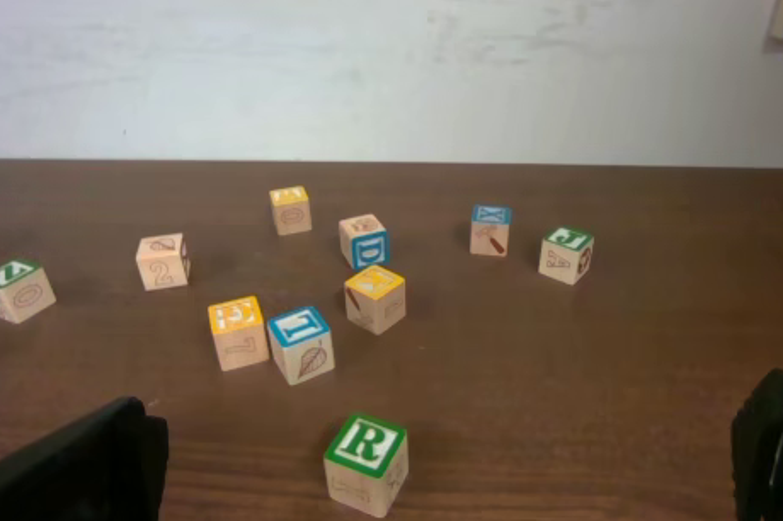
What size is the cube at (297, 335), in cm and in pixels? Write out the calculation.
Actual size ≈ 4.2 cm
Opposite edges: (289, 312), (314, 377)
Apparent size = √((314 − 289)² + (377 − 312)²) = 70 px
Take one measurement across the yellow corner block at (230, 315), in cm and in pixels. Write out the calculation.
Actual size ≈ 3.0 cm
Opposite edges: (209, 321), (259, 309)
Apparent size = √((259 − 209)² + (321 − 309)²) = 51 px
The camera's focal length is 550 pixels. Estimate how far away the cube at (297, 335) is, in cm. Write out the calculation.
Distance from the camera = focal length × actual size / apparent size = 550 × 4.2 / 70 = 33.0 cm
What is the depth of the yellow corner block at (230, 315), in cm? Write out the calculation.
Distance from the camera = focal length × actual size / apparent size = 550 × 3.0 / 51 = 32.4 cm
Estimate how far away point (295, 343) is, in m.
0.321
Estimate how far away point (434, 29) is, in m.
0.553
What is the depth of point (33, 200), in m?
0.547
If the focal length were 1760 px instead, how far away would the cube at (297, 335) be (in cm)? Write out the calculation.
Distance from the camera = focal length × actual size / apparent size = 1760 × 4.2 / 70 = 105.6 cm
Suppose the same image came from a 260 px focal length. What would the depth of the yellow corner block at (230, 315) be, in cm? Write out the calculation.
Distance from the camera = focal length × actual size / apparent size = 260 × 3.0 / 51 = 15.3 cm
